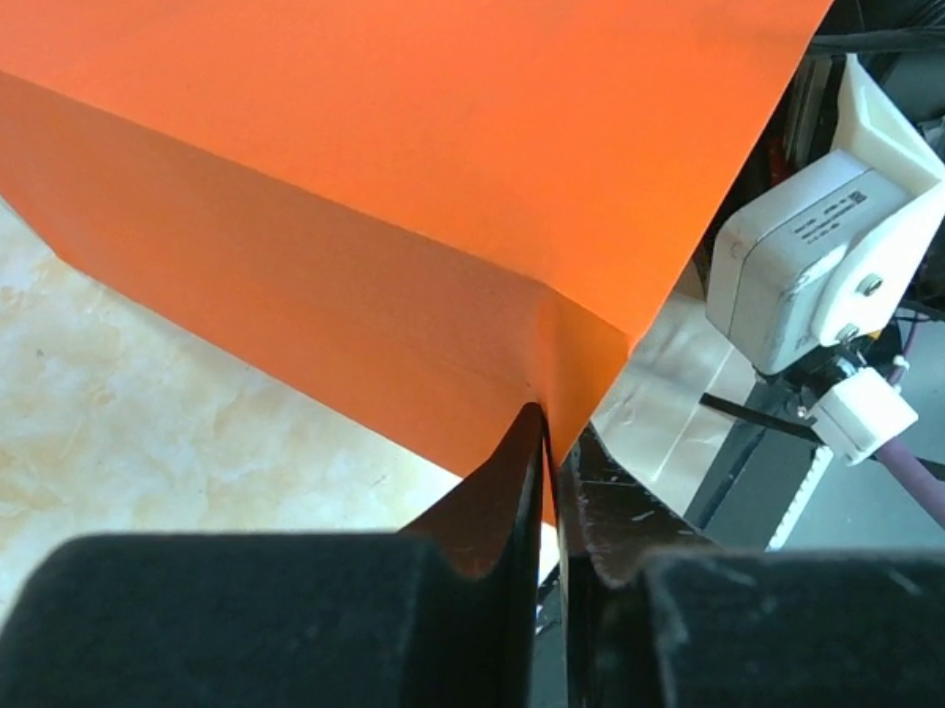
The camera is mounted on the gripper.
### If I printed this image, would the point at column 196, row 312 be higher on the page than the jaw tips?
yes

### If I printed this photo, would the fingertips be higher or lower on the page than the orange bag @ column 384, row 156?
lower

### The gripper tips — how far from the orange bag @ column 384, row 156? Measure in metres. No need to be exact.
around 0.07 metres

